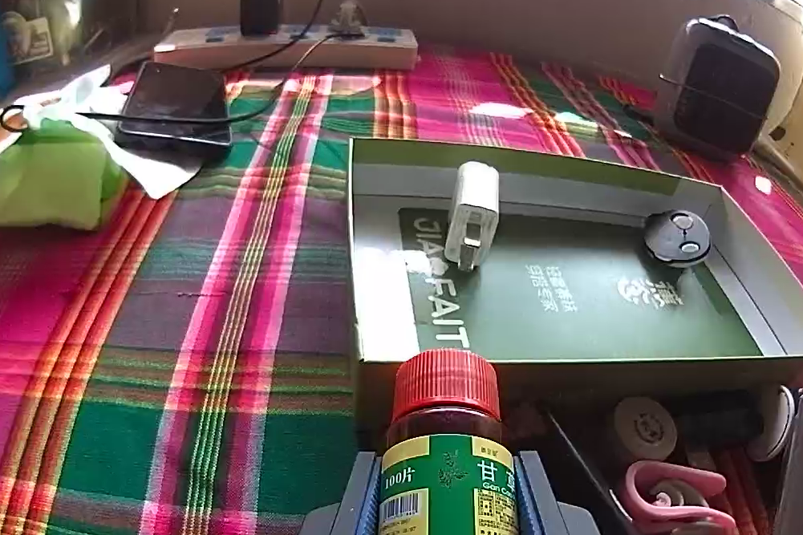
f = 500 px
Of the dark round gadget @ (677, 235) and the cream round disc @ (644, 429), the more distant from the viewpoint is the dark round gadget.
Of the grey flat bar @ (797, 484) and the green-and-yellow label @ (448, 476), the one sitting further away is the grey flat bar.
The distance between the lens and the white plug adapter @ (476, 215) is 0.211 meters.
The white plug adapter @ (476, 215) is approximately 0.021 meters in width.
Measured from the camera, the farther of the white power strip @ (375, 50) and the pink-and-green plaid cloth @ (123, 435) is the white power strip.
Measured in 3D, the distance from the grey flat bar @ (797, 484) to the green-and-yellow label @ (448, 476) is 0.150 meters.
